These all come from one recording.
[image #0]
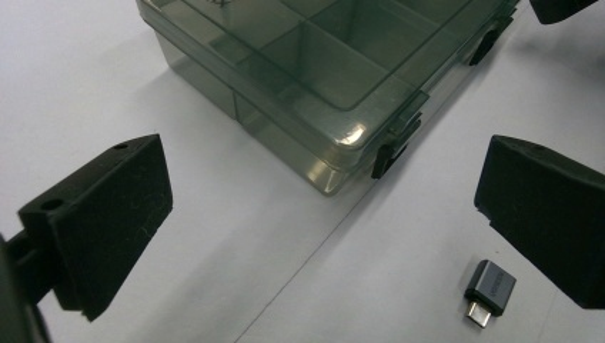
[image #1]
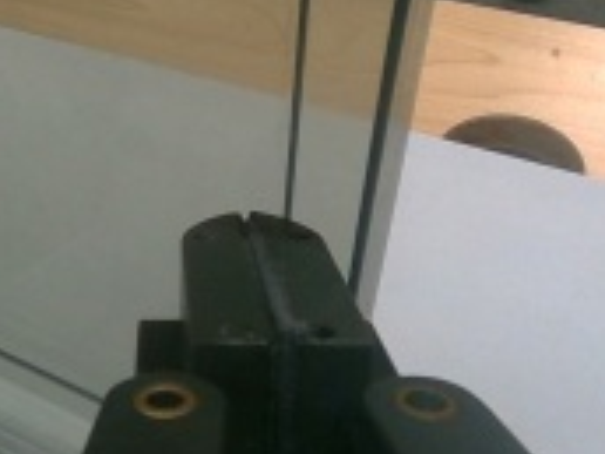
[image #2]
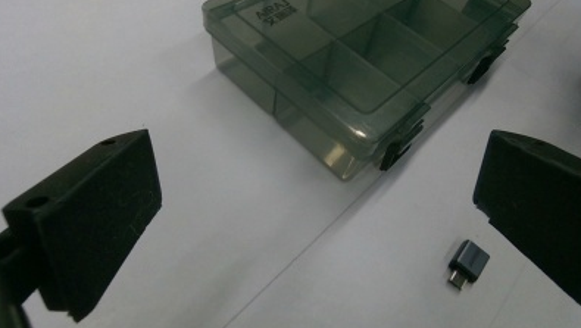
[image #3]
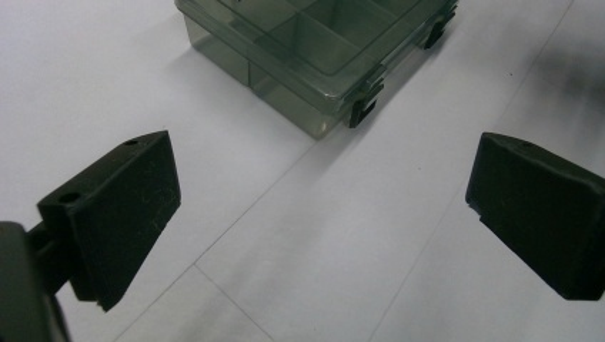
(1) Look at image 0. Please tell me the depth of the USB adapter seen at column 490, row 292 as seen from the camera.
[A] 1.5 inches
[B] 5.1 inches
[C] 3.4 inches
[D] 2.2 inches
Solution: B
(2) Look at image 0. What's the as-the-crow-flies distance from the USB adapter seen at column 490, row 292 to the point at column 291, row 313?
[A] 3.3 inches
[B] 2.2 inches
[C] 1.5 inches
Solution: A
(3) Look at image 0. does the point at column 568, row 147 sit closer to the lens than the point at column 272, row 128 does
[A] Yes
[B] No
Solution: B
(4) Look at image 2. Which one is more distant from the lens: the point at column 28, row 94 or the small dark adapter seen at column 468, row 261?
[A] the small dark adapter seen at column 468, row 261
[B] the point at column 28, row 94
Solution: B
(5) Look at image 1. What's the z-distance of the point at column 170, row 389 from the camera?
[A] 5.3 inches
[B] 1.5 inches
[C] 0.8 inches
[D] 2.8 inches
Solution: D
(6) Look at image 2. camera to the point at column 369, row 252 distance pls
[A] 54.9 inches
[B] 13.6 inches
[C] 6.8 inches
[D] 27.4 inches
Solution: C
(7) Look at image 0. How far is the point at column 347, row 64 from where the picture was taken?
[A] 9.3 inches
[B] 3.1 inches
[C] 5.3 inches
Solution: C
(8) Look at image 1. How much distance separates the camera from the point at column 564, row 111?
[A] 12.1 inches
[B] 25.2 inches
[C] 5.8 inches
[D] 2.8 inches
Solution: A
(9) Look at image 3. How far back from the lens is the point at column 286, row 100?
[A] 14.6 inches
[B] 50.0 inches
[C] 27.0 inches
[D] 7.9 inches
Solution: D
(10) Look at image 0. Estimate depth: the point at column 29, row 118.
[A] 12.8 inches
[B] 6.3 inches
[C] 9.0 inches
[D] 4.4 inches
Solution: B
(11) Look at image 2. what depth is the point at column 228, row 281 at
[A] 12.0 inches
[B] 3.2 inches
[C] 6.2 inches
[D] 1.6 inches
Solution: C
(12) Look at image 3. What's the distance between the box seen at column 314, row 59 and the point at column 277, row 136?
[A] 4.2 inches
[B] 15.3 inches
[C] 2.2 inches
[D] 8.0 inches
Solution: C
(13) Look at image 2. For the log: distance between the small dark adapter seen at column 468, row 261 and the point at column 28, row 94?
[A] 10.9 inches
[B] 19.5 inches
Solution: A
